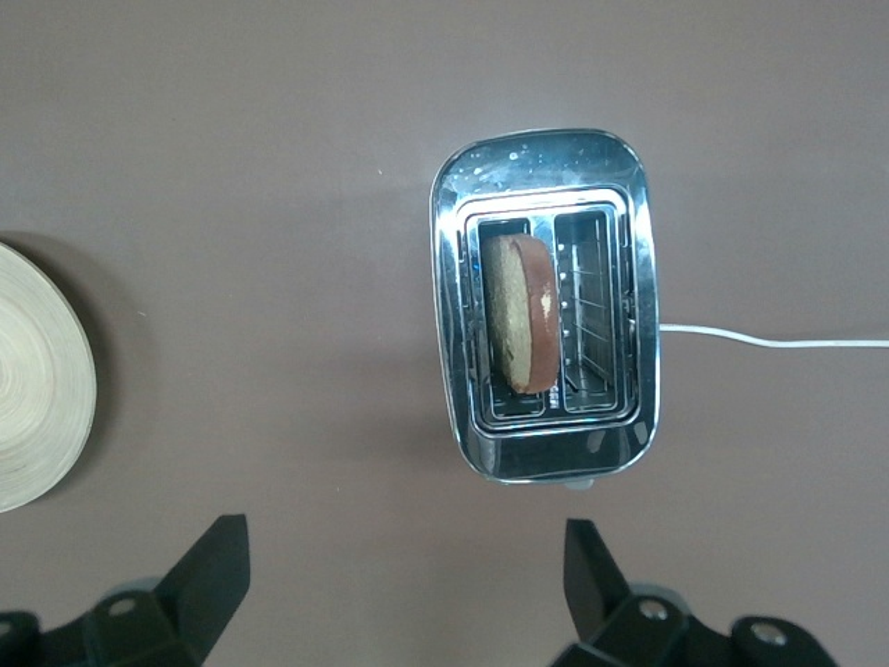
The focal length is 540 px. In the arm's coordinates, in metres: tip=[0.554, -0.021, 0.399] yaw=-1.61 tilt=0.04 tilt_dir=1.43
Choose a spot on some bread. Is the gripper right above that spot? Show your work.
Bread: at (517, 264)
Going straight down, the gripper lands at: (441, 382)
Offset right in the picture: about 0.050 m
Offset up in the picture: about 0.083 m
Picture right, in the arm's axes = (cos(yaw), sin(yaw)) = (cos(-1.61), sin(-1.61)) = (-0.039, -0.999)
Picture up, in the arm's axes = (-sin(yaw), cos(yaw)) = (0.999, -0.039)
Move = offset right * picture right + offset up * picture up = 0.050 * (-0.039, -0.999) + 0.083 * (0.999, -0.039) = (0.081, -0.053) m
Goal = tip + move = (0.554, -0.021) + (0.081, -0.053) = (0.635, -0.074) m
Distance to move = sqrt(0.081^2 + (-0.053)^2) = 0.097 m
Lined up (within 0.02 m)? 0.097 >= 0.02, so no
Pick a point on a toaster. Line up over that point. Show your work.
Toaster: at (570, 188)
Going straight down, the gripper lands at: (441, 382)
Offset right in the picture: about 0.088 m
Offset up in the picture: about 0.135 m
Picture right, in the arm's axes = (cos(yaw), sin(yaw)) = (cos(-1.61), sin(-1.61)) = (-0.039, -0.999)
Picture up, in the arm's axes = (-sin(yaw), cos(yaw)) = (0.999, -0.039)
Move = offset right * picture right + offset up * picture up = 0.088 * (-0.039, -0.999) + 0.135 * (0.999, -0.039) = (0.131, -0.093) m
Goal = tip + move = (0.554, -0.021) + (0.131, -0.093) = (0.685, -0.114) m
Distance to move = sqrt(0.131^2 + (-0.093)^2) = 0.161 m
Lined up to begin with (within 0.02 m)? 0.161 >= 0.02, so no
